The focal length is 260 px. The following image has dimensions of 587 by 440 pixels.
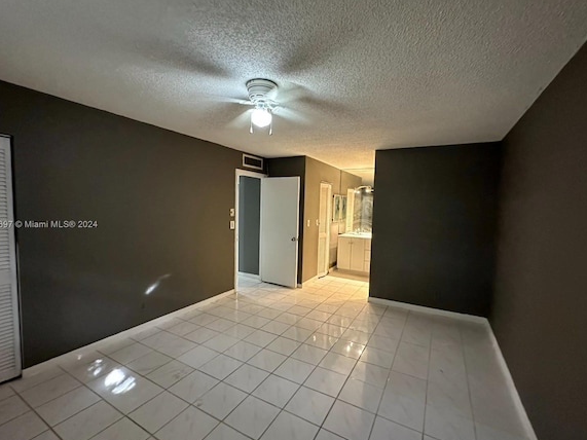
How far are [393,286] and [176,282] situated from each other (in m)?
3.16

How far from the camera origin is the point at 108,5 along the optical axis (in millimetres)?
1242

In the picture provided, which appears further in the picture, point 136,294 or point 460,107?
point 136,294

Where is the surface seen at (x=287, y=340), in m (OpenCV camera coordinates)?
(-0.06, 1.36, 2.91)

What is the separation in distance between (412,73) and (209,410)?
275 cm

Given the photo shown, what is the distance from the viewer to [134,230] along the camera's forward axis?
2.98 meters

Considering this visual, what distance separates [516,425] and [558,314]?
932 mm

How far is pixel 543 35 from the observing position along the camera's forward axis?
4.45 feet

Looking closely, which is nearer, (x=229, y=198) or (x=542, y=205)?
(x=542, y=205)

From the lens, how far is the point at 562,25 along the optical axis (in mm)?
1280

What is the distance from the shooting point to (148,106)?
2.51 m

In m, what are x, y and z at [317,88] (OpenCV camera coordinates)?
(0.18, -1.00, 2.03)

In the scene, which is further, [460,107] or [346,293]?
[346,293]

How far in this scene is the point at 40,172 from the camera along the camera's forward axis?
7.42ft

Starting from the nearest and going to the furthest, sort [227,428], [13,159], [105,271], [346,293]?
[227,428], [13,159], [105,271], [346,293]

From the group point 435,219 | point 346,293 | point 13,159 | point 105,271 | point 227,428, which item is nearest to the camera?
point 227,428

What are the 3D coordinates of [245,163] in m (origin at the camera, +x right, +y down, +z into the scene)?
(-0.83, -0.96, 4.55)

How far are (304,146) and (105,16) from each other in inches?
112

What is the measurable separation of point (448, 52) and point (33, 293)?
3.56 meters

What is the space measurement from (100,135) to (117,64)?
1.18m

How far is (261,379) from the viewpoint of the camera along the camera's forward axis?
2239 mm

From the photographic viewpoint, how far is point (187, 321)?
3364 millimetres

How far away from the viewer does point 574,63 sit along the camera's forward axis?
1509mm
